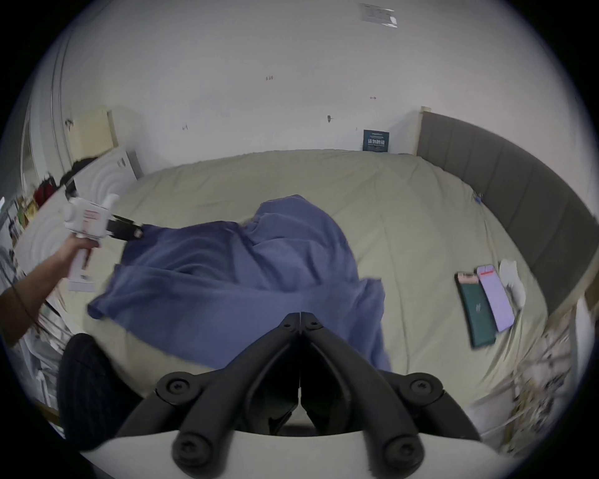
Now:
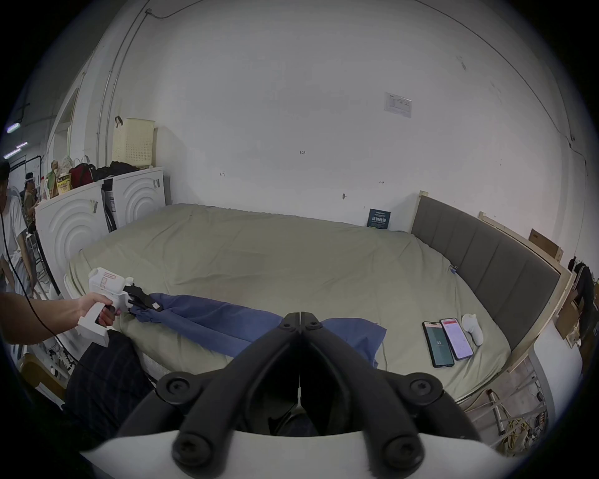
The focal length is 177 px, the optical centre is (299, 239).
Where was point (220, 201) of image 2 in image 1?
[190, 157]
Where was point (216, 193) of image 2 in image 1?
[183, 150]
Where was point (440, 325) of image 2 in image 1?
[476, 277]
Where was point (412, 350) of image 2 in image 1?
[446, 324]
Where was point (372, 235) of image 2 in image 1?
[370, 159]
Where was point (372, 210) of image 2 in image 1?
[366, 132]
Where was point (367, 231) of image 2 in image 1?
[364, 155]
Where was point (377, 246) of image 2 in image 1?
[379, 170]
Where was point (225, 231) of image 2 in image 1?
[189, 187]
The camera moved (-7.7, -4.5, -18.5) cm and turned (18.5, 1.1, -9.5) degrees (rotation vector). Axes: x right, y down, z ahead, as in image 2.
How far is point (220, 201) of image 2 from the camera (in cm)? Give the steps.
Same point in image 1: (190, 157)
Lens distortion: too large to triangulate
Depth ~ 139.1 cm
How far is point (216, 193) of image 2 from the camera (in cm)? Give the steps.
Same point in image 1: (183, 150)
Lens distortion: too large to triangulate
Depth ~ 137.0 cm
